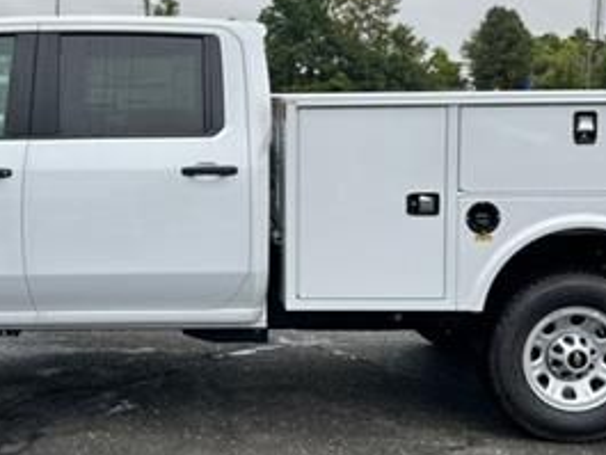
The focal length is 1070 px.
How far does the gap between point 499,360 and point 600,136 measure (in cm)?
114

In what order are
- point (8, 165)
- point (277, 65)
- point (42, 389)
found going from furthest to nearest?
point (277, 65)
point (42, 389)
point (8, 165)

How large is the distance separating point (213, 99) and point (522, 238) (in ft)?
5.23

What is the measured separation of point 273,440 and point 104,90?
189 centimetres

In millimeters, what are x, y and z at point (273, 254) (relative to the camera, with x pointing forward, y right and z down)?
(5305, -152, 135)

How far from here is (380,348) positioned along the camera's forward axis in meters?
7.25

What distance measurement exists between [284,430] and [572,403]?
4.54 feet

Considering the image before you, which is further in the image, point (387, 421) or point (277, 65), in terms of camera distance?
point (277, 65)

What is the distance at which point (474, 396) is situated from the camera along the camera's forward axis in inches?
244

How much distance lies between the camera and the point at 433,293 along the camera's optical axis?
17.1 ft

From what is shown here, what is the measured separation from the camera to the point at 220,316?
519 cm

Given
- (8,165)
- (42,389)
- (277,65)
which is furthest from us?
(277,65)

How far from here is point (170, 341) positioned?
7.13 metres

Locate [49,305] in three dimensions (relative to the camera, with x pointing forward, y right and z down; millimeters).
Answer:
(5022, -1216, 375)

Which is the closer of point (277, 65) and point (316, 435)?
point (316, 435)

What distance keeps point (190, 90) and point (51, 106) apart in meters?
0.68

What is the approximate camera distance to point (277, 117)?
5307 mm

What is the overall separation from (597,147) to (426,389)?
186cm

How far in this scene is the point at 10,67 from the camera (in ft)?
16.3

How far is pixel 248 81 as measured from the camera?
5.13 metres

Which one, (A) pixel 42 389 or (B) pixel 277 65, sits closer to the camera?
(A) pixel 42 389

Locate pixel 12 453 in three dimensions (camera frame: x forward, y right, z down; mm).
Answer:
(4875, -1349, 1055)

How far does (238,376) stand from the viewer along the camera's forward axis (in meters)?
6.38
